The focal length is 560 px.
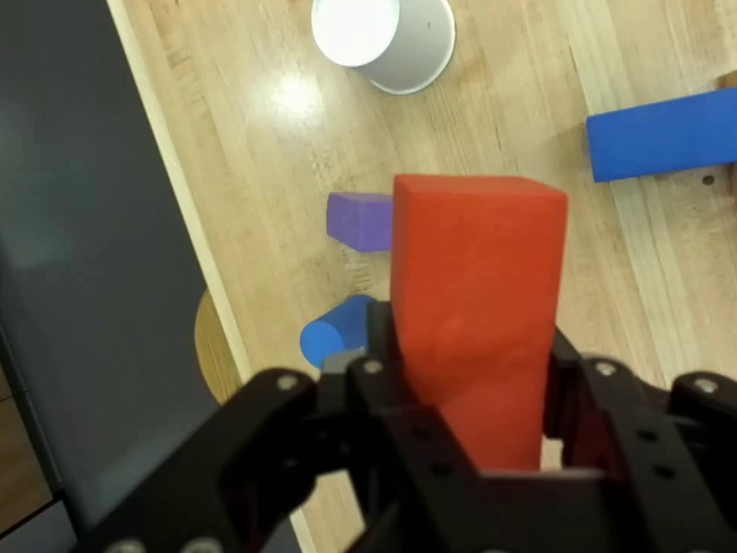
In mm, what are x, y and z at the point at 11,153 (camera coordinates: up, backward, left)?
(462, -2087, 1344)

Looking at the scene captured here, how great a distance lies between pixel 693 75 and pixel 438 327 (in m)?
0.317

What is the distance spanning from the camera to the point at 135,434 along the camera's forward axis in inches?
84.85

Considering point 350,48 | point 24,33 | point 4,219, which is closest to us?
point 350,48

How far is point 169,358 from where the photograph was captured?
199.2cm

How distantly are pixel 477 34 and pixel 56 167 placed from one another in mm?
2027

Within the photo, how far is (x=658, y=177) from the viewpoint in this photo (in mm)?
370

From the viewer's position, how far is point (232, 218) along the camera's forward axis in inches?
20.17

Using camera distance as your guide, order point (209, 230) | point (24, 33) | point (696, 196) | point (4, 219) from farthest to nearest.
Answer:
point (4, 219), point (24, 33), point (209, 230), point (696, 196)

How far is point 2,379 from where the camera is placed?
2260mm

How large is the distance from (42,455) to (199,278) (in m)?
1.221

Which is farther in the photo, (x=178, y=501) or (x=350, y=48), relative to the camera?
(x=350, y=48)

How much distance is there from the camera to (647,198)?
0.375m

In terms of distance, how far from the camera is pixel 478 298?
0.131 meters

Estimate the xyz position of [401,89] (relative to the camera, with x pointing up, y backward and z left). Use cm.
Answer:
(13.8, -41.6, -2.4)

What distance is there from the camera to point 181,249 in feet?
6.097

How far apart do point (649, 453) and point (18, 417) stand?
2.719m

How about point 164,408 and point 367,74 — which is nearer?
point 367,74

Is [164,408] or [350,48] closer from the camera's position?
[350,48]

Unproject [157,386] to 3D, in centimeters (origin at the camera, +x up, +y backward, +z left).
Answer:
(-40.5, -204.9, 77.5)

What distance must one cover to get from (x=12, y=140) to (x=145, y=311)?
2.735 feet

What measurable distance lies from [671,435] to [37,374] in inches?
105.07

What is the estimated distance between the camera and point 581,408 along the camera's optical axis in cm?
12.3
